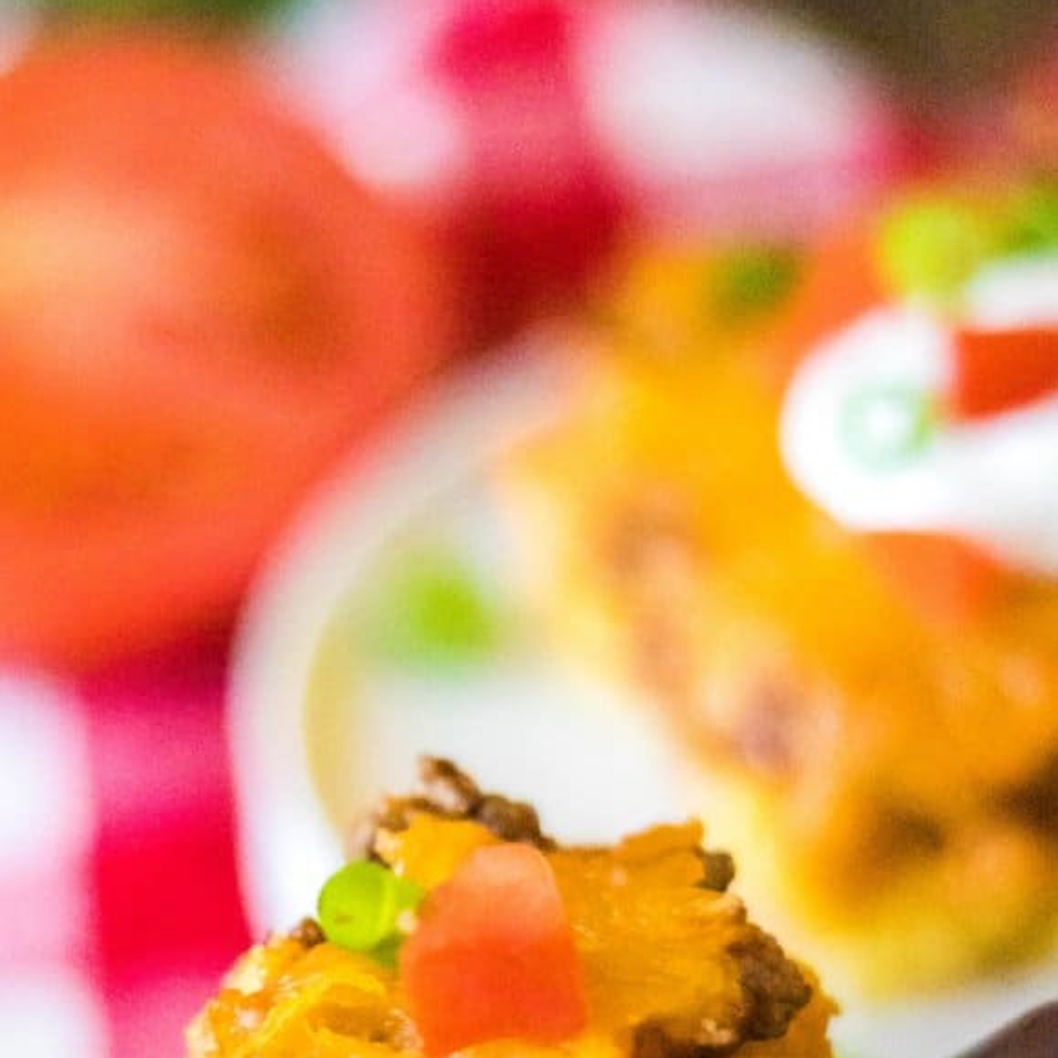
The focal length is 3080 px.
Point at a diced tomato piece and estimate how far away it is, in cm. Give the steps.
Pixel: (494, 956)
Edges: (476, 1042), (518, 843)
Apparent size = sqrt((518 - 476)^2 + (1042 - 843)^2) = 203 px
Physical size: about 1.1 cm
Depth = focal length * physical size / apparent size = 3080 * 1.1 / 203 = 16.7 cm
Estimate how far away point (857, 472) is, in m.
0.239
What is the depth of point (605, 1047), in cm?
16.8
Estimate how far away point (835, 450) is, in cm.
24.2
